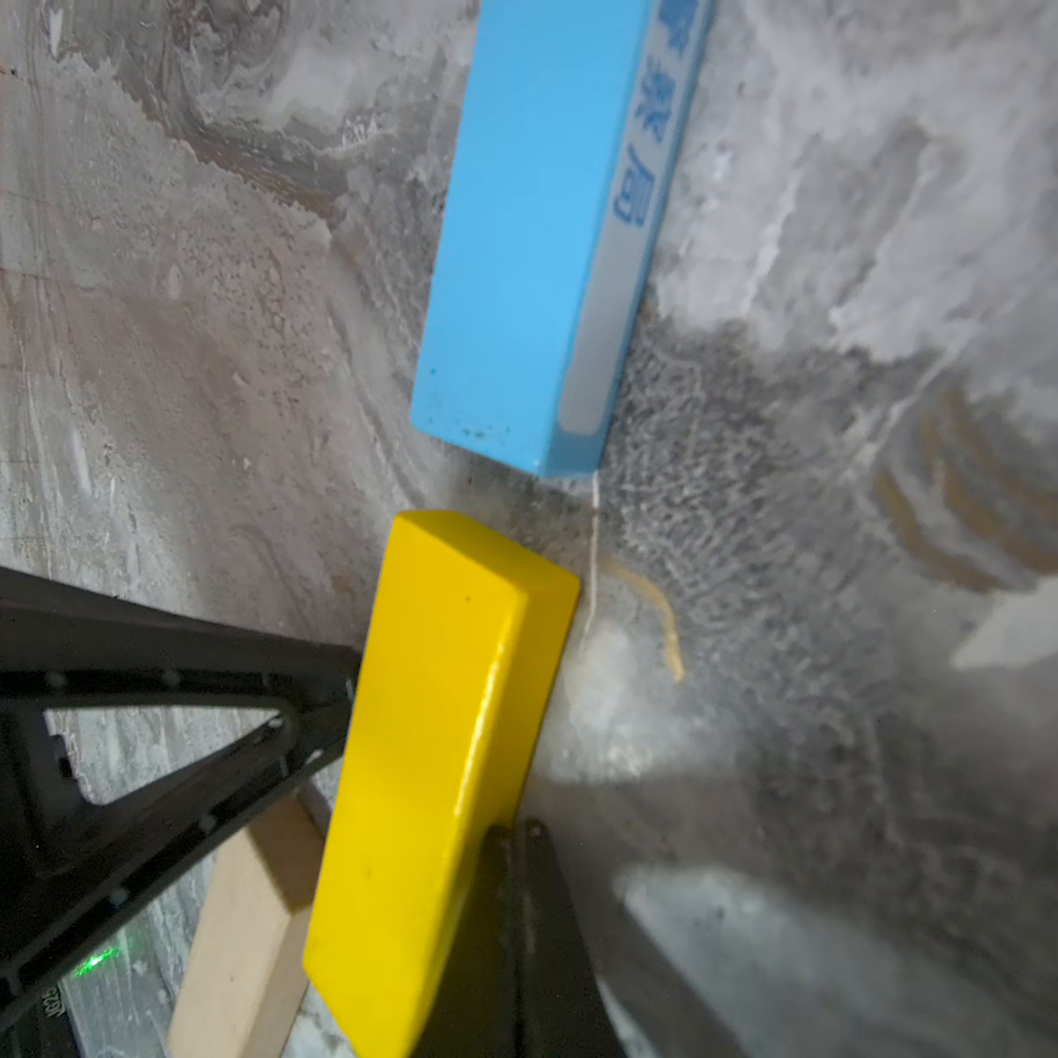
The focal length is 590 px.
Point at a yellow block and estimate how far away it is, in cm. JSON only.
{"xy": [474, 607], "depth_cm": 8.1}
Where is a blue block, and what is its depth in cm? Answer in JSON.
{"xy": [580, 85], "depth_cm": 6.9}
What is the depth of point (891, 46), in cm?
6.2
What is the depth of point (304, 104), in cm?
13.4
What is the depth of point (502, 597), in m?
0.078
